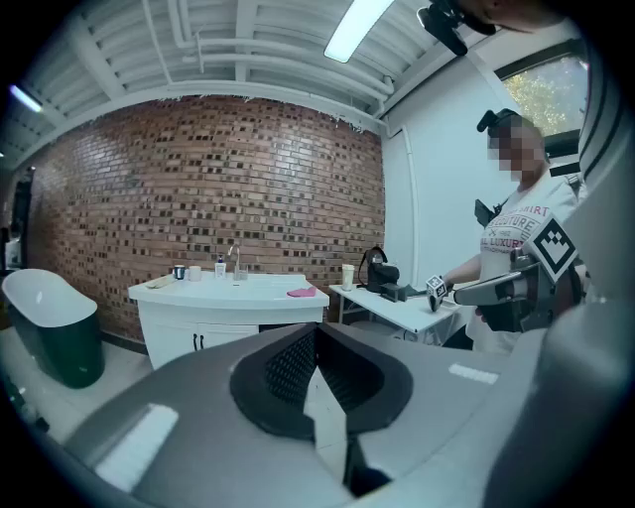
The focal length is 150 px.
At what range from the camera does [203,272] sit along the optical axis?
938 mm

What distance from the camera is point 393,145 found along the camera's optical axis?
1.392 meters

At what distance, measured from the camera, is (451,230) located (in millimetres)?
901

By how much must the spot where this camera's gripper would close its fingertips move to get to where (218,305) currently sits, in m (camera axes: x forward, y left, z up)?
(0.458, 0.445, -0.178)

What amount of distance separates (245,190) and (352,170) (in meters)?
1.036

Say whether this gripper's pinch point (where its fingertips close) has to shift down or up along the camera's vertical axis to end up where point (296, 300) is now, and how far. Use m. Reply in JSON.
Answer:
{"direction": "down", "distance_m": 0.174}

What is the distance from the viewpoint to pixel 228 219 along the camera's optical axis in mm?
1004

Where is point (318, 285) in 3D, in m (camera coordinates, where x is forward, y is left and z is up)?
(1.289, -0.004, -0.286)

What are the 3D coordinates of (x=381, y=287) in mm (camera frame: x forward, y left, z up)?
(971, -431, -238)

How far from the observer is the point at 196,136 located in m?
0.846

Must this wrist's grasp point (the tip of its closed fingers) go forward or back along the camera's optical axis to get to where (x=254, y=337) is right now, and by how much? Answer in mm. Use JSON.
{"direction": "back", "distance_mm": 32}

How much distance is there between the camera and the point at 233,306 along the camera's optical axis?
0.592 m

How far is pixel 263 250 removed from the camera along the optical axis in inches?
43.63

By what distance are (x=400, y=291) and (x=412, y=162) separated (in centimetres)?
123.1

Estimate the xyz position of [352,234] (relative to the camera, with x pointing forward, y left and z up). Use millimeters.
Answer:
(1402, -325, 171)

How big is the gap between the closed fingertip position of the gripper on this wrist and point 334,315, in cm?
137.2

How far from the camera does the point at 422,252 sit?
3.730 ft

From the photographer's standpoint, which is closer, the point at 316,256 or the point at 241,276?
the point at 241,276

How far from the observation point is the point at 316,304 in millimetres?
729

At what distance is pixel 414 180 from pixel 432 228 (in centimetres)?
49.7

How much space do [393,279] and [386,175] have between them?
1.224m

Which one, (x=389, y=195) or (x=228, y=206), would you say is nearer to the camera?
(x=228, y=206)

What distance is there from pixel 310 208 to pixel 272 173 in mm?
430

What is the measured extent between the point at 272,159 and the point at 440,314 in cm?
156.8

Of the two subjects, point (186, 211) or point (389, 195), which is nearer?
point (186, 211)
